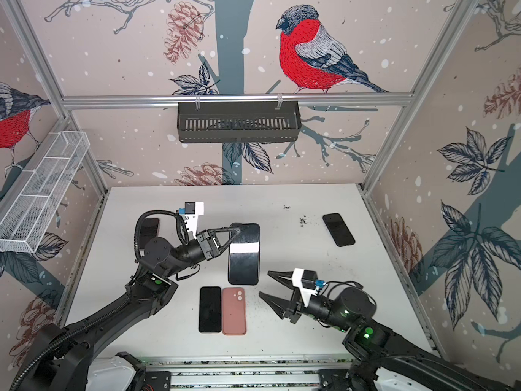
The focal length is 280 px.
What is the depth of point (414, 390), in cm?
56.8
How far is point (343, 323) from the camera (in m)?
0.606
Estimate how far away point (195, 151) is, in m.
1.163
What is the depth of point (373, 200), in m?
1.265
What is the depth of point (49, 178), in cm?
84.6
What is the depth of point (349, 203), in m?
1.195
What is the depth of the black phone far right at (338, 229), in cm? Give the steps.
True span ≈ 15.1 cm
Edges: (330, 213), (347, 245)
Apparent span = √((347 − 330)² + (245 − 213)²) = 36 px
Distance = focal length × true span / apparent span = 280 × 15.1 / 36 = 117.4 cm
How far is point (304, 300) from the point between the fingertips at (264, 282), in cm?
10.6
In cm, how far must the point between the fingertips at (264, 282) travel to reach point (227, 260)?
10.9
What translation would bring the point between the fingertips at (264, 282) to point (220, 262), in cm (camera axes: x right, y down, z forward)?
-10.9, -5.3, -2.0
